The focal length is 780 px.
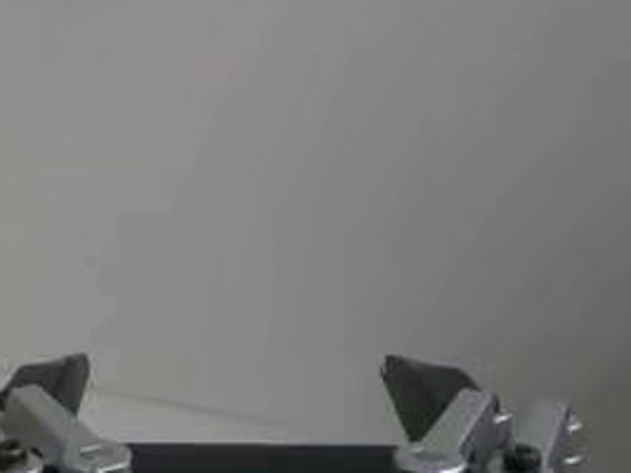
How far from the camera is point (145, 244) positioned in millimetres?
557

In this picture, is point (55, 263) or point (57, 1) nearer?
point (57, 1)

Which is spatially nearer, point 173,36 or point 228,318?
point 173,36

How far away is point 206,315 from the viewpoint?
57.5 centimetres

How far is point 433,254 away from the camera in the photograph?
0.579 metres

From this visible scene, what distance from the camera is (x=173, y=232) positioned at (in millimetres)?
557

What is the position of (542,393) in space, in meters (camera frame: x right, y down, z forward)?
(0.166, 0.116, 0.616)

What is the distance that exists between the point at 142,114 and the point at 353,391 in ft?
0.853

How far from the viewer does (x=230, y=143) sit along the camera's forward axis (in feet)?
1.784

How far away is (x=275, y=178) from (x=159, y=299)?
0.124 meters

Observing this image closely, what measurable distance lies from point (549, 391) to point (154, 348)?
297 millimetres

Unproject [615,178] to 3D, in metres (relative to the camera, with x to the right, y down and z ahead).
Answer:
(0.207, -0.042, 0.577)

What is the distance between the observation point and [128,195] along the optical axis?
1.792ft

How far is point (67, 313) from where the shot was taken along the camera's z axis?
565mm

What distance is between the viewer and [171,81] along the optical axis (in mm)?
529

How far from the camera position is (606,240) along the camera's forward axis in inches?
23.16

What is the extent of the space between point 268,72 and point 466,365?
263 mm

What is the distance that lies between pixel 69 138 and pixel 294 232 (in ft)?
0.575

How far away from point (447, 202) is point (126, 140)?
23.3 cm

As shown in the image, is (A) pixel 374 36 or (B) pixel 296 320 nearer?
(A) pixel 374 36

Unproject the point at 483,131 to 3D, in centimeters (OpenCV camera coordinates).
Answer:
(11.5, -7.4, 55.9)
